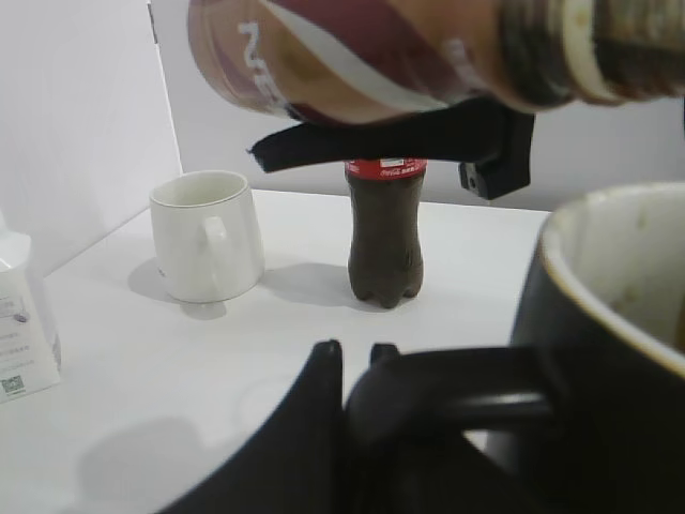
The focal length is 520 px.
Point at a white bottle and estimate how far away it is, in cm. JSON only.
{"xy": [21, 322], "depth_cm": 33.6}
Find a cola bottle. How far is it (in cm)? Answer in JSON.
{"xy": [384, 229], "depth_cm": 40.5}
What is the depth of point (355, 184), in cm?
39.7
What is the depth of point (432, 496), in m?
0.062
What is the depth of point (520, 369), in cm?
7.4
